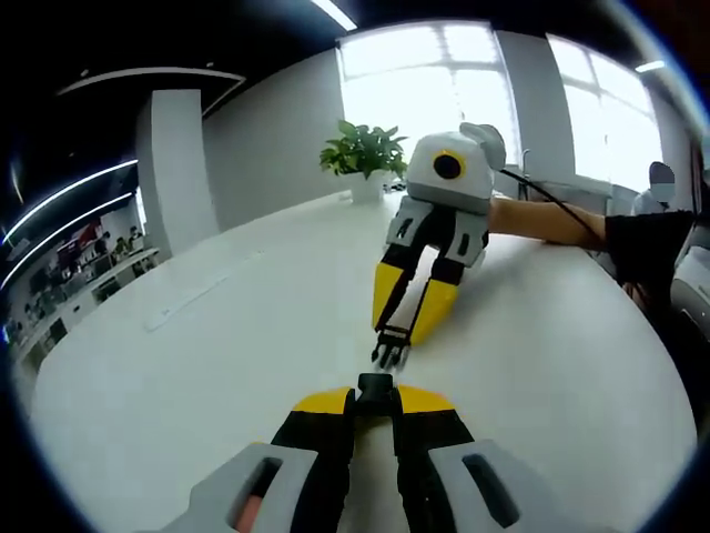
### If you measured from the camera, how much farther would the spot at (263, 189) be than the buckle socket at (375, 388)?
(A) 2413.0 centimetres
(B) 229.7 centimetres
(C) 1101.7 centimetres
(D) 503.0 centimetres
(B) 229.7 centimetres

### Looking at this photo, what's the depth of the spot at (336, 347)?
(A) 57.3 centimetres
(B) 9.3 centimetres
(C) 17.1 centimetres
(D) 31.3 centimetres
(C) 17.1 centimetres

### closer one? the spot at (369, 137) / the spot at (251, 116)
(A) the spot at (369, 137)
(B) the spot at (251, 116)
(A) the spot at (369, 137)

### what depth is the spot at (204, 294) at
(A) 17.1 centimetres
(B) 10.1 centimetres
(C) 6.0 centimetres
(D) 29.0 centimetres
(D) 29.0 centimetres

### how far is it the spot at (369, 137) to the buckle socket at (375, 388)
(A) 174.7 centimetres
(B) 92.5 centimetres
(B) 92.5 centimetres

### Work out how far the spot at (480, 369) is from the camera's viewpoint.
(A) 28.8 centimetres
(B) 19.2 centimetres
(C) 43.2 centimetres
(D) 12.8 centimetres
(D) 12.8 centimetres

### From this vantage point, how far off is the spot at (282, 282)?
(A) 20.7 centimetres
(B) 29.0 centimetres
(B) 29.0 centimetres

